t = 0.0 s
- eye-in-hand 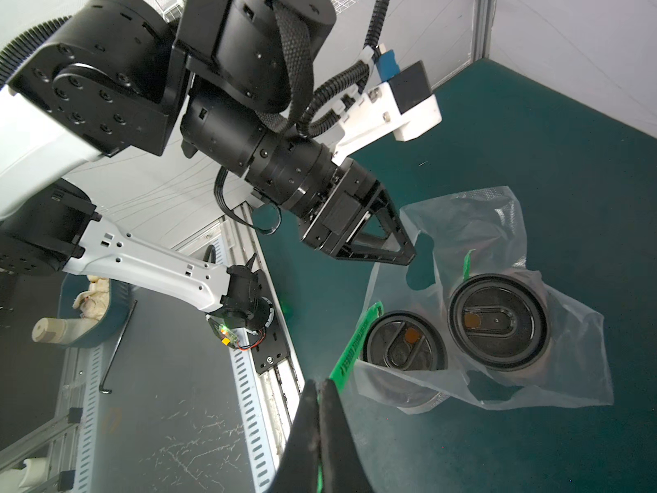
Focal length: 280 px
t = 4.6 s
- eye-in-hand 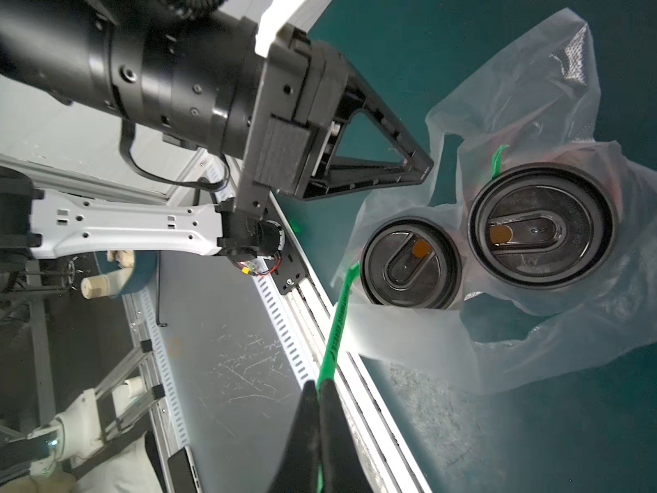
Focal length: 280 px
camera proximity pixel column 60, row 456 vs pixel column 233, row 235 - Pixel column 233, row 235.
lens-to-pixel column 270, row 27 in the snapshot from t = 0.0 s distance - 6.0 in.
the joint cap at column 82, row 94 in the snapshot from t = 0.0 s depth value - 6.2 in.
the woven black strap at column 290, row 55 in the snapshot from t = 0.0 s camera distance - 6.1 in.
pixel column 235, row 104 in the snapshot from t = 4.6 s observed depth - 5.2 in.
